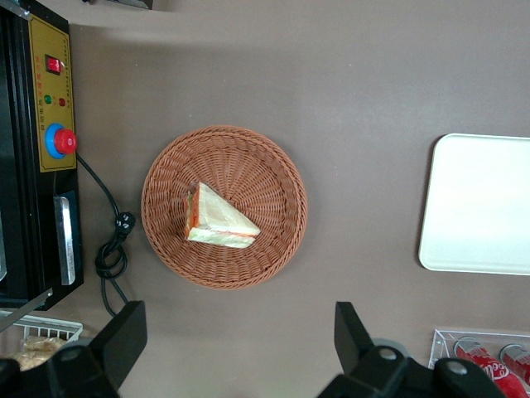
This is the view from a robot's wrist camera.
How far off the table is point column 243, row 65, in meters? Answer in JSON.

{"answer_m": 0.000}

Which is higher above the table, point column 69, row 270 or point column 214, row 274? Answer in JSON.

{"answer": "point column 69, row 270"}

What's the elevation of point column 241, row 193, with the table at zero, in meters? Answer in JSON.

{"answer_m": 0.019}

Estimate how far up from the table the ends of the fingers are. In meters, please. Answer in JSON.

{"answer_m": 0.455}

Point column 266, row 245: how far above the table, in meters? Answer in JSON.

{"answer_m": 0.016}

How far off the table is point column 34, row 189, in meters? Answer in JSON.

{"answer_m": 0.120}

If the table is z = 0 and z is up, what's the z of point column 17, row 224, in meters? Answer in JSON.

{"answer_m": 0.132}

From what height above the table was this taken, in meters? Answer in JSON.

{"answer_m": 0.606}

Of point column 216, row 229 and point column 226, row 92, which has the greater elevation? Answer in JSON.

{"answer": "point column 216, row 229"}

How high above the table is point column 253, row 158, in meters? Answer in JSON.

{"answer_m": 0.017}

